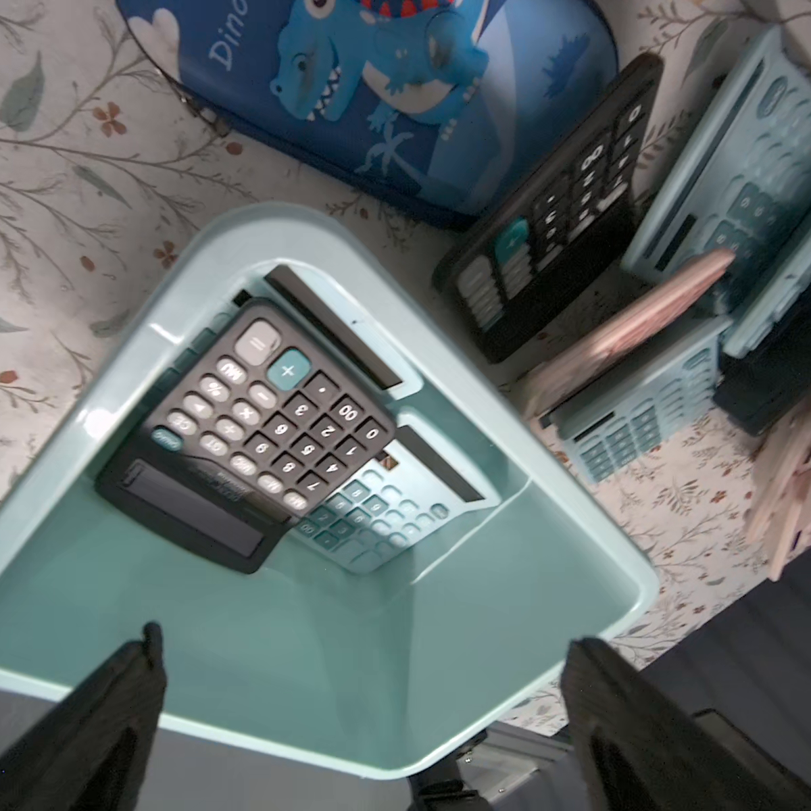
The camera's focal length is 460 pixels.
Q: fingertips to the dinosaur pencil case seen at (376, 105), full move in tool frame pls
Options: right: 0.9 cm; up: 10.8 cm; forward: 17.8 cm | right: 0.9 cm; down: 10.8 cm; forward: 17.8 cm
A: right: 0.9 cm; up: 10.8 cm; forward: 17.8 cm
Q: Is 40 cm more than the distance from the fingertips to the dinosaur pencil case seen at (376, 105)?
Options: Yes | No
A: Yes
